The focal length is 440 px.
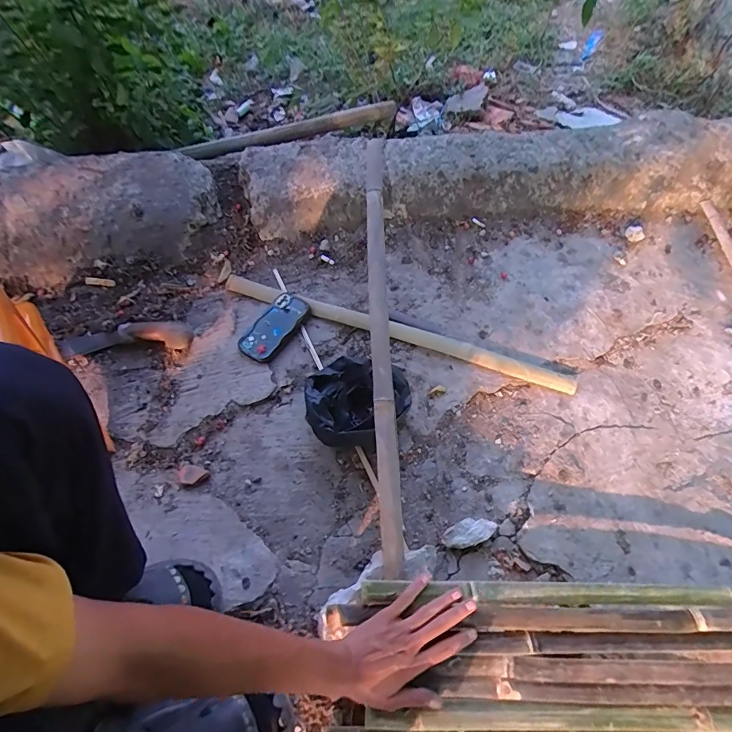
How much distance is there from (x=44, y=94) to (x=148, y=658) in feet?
5.680

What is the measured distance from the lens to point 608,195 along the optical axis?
43.68 inches

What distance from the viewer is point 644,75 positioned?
2096 mm

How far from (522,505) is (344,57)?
7.475 feet

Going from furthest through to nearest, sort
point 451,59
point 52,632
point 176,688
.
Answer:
point 451,59 → point 176,688 → point 52,632

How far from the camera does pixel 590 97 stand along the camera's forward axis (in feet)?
7.138

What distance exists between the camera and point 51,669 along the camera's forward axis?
11.08 inches

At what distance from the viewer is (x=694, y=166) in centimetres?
109.1

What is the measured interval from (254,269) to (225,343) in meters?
0.215

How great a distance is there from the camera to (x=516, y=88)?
2.146m

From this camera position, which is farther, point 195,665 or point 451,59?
point 451,59

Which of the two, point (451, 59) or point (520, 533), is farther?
point (451, 59)

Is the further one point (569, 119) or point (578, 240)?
point (569, 119)

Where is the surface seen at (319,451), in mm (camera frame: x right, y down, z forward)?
(-86, 158, 812)

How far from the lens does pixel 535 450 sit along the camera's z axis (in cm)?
81.1

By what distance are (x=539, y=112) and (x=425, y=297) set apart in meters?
1.550

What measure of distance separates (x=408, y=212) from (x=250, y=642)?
37.55 inches

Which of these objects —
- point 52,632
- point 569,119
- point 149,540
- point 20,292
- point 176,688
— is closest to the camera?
point 52,632

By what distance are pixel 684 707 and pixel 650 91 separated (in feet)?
8.048

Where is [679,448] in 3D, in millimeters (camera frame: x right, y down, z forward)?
(587, 154, 819)

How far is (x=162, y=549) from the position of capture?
2.348ft

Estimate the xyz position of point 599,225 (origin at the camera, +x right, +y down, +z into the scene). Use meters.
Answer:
(0.588, -0.353, 1.099)

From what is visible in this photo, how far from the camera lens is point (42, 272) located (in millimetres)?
1019
